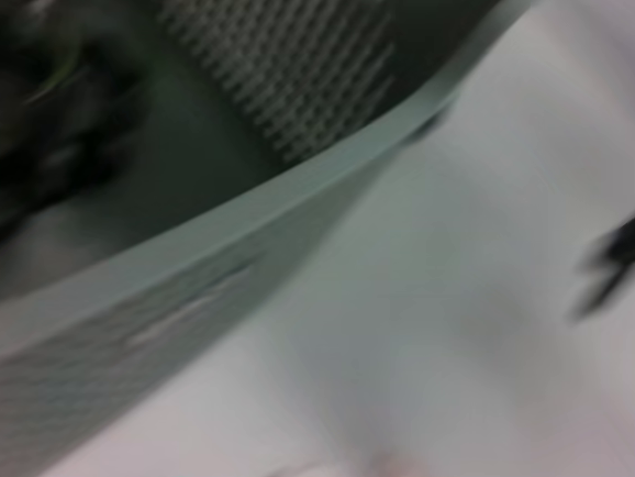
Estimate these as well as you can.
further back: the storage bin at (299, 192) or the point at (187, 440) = The point at (187, 440).
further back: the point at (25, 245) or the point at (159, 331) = The point at (25, 245).
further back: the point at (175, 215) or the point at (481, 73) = The point at (481, 73).
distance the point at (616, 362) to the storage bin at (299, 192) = 37 centimeters.
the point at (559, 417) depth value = 42 centimeters.
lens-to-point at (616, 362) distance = 47 centimeters.
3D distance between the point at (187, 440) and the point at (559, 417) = 24 centimeters.
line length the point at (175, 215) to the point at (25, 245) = 8 centimeters.
